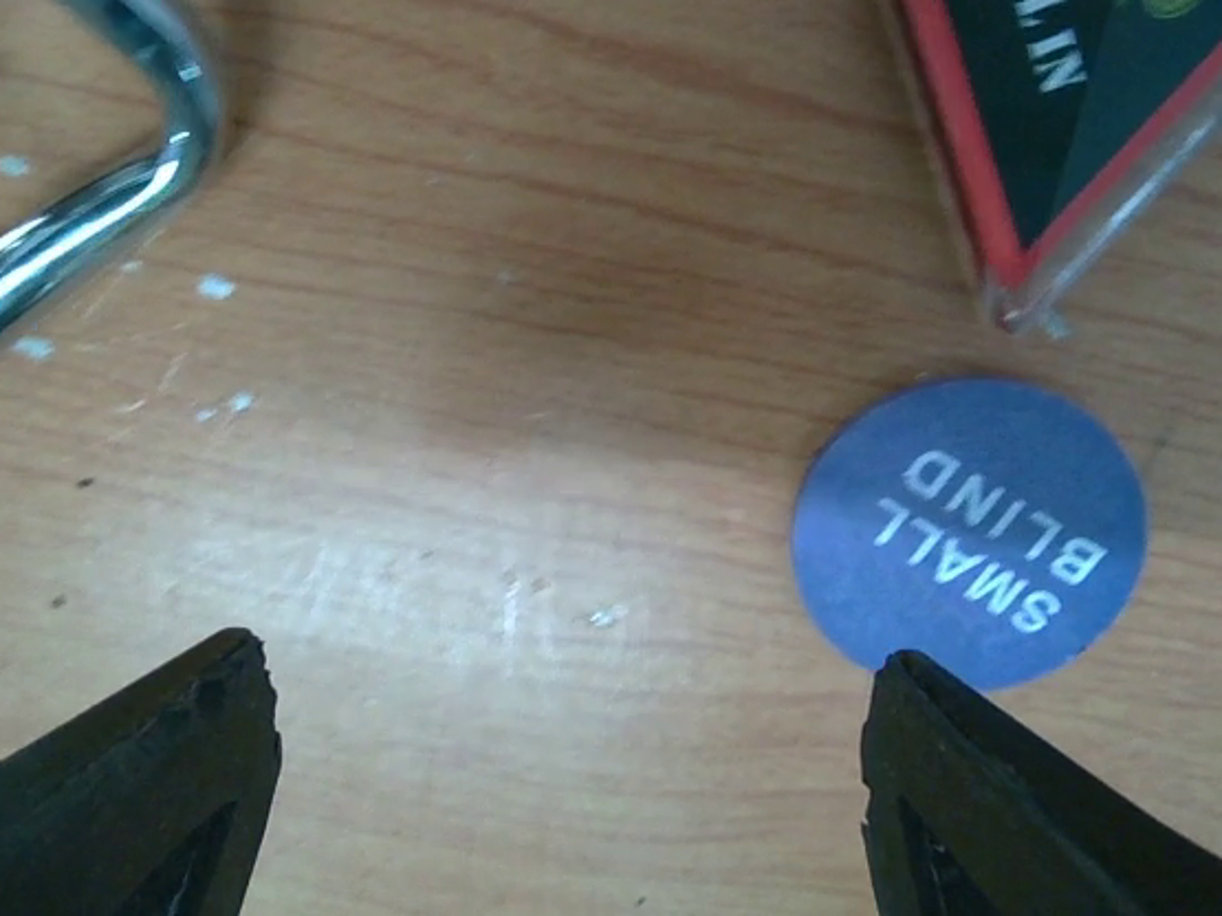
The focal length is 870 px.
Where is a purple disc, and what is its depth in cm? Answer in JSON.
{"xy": [969, 531], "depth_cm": 11.8}
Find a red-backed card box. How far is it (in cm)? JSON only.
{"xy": [1082, 1], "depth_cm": 9.9}
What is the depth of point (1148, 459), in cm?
11.6
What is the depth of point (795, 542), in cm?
12.2
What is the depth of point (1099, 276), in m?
0.11
